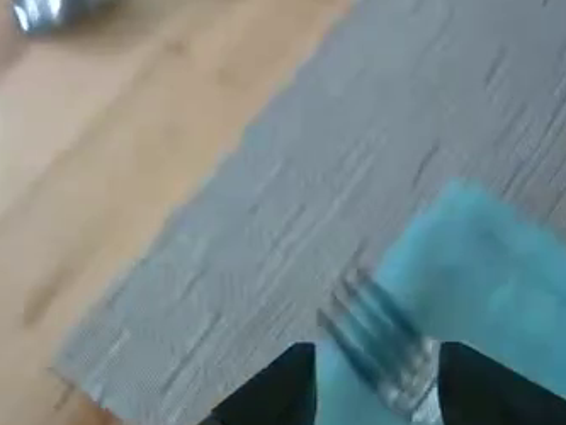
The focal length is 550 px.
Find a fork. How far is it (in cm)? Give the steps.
Pixel: (378, 342)
Opposite edges: (360, 381), (417, 324)
Span in the image = √((417 − 360)² + (381 − 324)²) = 81 px
True span ≈ 2.9 cm
Distance from the camera = focal length × true span ÷ span in the image = 550 × 2.9 ÷ 81 = 19.7 cm
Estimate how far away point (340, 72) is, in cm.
24.0
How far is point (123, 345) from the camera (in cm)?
20.5
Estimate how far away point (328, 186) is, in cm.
22.5
